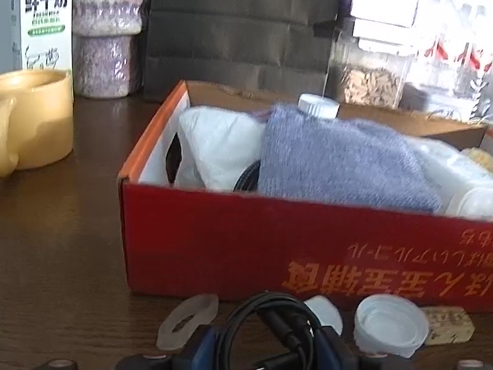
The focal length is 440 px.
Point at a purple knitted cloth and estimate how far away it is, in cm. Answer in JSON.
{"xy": [355, 161], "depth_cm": 24.3}
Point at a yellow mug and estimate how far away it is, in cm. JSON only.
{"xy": [24, 109], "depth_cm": 32.7}
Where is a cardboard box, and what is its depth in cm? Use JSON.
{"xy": [235, 246], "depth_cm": 22.1}
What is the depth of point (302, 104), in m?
0.31
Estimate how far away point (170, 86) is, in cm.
57.0
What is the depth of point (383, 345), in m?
0.21
